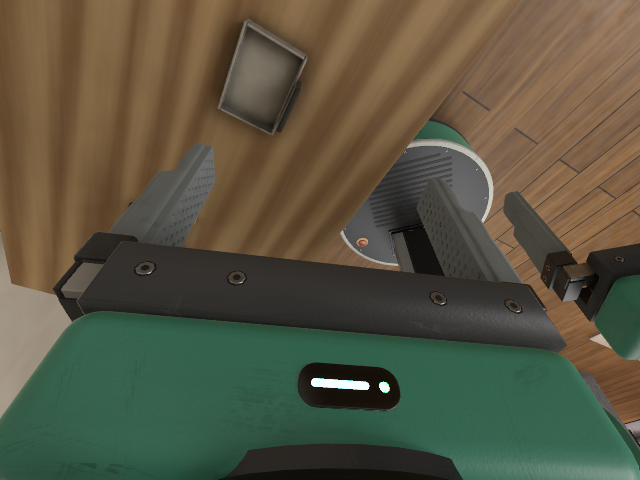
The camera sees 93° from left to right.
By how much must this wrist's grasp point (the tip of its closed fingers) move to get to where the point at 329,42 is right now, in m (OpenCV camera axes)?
(0.009, -0.179, 0.165)

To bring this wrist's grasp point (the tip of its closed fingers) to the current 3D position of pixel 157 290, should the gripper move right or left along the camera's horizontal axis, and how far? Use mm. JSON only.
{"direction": "left", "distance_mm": 36}

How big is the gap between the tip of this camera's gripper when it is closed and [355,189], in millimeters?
297

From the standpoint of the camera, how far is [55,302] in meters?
1.382

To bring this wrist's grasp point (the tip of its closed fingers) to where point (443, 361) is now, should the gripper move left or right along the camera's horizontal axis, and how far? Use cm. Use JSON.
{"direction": "right", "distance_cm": 2.4}

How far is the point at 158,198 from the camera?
11.0 centimetres

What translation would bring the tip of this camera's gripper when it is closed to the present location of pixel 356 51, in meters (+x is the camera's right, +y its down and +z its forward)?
(0.039, -0.173, 0.171)

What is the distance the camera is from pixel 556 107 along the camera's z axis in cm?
114.9

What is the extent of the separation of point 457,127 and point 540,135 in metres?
0.343

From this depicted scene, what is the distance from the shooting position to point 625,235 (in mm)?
1576

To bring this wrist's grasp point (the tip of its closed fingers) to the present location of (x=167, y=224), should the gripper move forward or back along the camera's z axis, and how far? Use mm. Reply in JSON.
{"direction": "back", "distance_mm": 57}

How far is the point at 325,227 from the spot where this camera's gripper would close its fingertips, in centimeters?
33.9

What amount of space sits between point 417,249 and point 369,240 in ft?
0.681

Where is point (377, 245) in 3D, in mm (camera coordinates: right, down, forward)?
(237, 23, 1258)

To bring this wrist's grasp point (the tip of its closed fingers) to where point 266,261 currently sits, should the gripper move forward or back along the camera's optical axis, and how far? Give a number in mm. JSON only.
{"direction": "back", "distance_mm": 84}

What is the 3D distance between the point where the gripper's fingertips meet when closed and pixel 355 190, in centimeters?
29.8

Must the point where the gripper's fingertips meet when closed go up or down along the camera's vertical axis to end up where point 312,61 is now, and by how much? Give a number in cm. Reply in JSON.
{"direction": "up", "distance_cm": 16.6}

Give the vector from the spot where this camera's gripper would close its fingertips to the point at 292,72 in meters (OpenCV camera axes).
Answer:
(-0.032, -0.157, 0.182)

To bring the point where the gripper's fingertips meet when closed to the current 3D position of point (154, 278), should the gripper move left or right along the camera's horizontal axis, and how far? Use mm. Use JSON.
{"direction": "left", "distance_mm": 38}

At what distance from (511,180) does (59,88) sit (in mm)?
1535
